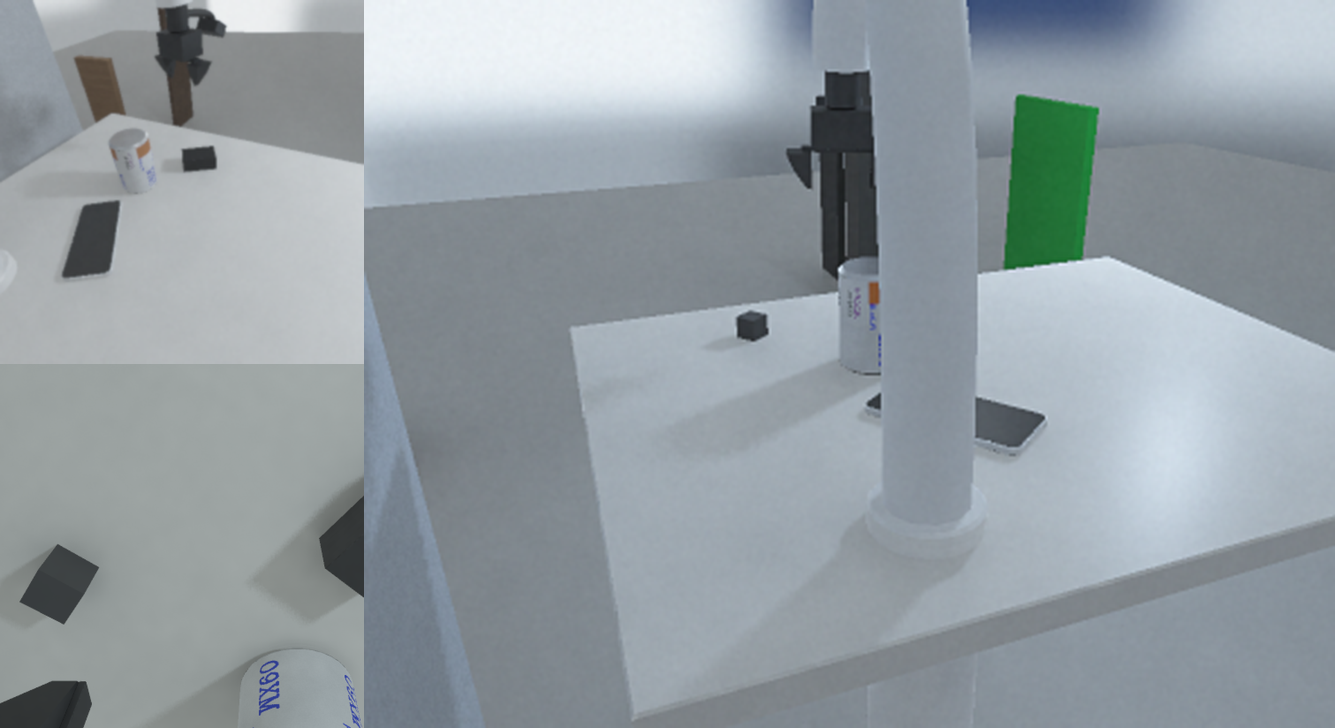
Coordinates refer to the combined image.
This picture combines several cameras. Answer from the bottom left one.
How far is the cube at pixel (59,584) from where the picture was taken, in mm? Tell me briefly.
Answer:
Relative to the camera, the cube at pixel (59,584) sits at a depth of 259 mm.
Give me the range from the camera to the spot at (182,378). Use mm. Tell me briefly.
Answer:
The range from the camera to the spot at (182,378) is 220 mm.
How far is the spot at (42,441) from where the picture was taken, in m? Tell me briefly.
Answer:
Relative to the camera, the spot at (42,441) sits at a depth of 0.248 m.
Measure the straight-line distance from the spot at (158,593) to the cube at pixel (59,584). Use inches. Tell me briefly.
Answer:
The estimated distance from the cube at pixel (59,584) to the spot at (158,593) is 2.2 in.
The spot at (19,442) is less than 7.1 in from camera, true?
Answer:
no
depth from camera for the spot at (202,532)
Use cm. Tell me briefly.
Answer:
The z-distance from the camera to the spot at (202,532) is 26.0 cm.
